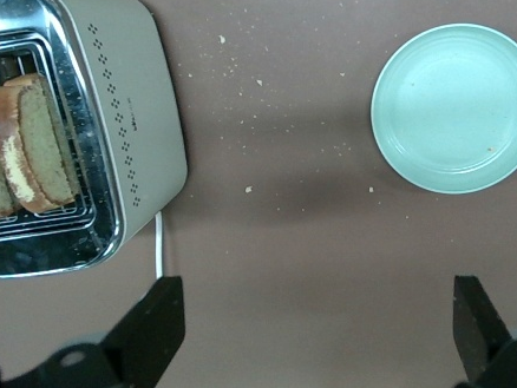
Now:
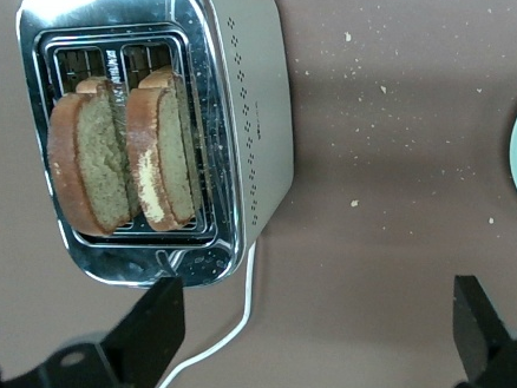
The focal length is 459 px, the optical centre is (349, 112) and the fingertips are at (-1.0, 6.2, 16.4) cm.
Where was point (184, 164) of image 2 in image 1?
[57, 153]
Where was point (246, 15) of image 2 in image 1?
[112, 23]
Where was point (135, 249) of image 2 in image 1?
[21, 239]
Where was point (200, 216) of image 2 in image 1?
[78, 200]
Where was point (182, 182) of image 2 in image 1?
[55, 168]
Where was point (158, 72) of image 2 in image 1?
[26, 75]
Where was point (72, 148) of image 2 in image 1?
out of view
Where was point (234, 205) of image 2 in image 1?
[109, 186]
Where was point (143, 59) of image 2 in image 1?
[15, 68]
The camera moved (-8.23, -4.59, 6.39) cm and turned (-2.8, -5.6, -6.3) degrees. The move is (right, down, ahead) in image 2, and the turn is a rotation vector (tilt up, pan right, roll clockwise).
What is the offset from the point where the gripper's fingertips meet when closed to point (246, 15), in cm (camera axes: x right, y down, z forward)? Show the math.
Same point in image 1: (112, 23)
Lens distortion: small
Corrected for the turn = (112, 23) rotated by (2.8, 5.6, 6.3) degrees = (176, -19)
Disparity in x = 176 - 246 = -70 px
Pixels from centre = 176 - 349 = -173 px
Depth = (focal length * move right - pixels from centre * move ahead) / disparity = (459 * (-8.23) - (-173) * 6.39) / (-70) = (-3777.57 - (-1105.47)) / (-70) = -2672.1 / (-70) = 38.2 cm
Right of the camera ~ -8.7 cm
Down from the camera ~ -8.1 cm
Offset = (right, down, depth) - fingertips = (-8.7, -8.1, 38.2) - (-1.0, 6.2, 16.4) = (-7.7, -14.3, 21.8) cm
Between the fingers? no
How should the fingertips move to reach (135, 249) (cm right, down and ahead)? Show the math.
Same point in image 1: (21, 239)
Lens distortion: small
Corrected for the turn = (21, 239) rotated by (2.8, 5.6, 6.3) degrees = (78, 177)
Disparity in y = 177 - 249 = -72 px
Pixels from centre = 177 - 112 = 65 px
Depth = (focal length * move down - pixels from centre * move ahead) / disparity = (459 * (-4.59) - 65 * 6.39) / (-72) = (-2106.81 - 415.35) / (-72) = -2522.16 / (-72) = 35.0 cm
Right of the camera ~ -16.5 cm
Down from the camera ~ 10.6 cm
Offset = (right, down, depth) - fingertips = (-16.5, 10.6, 35.0) - (-1.0, 6.2, 16.4) = (-15.5, 4.4, 18.6) cm
Between the fingers? no
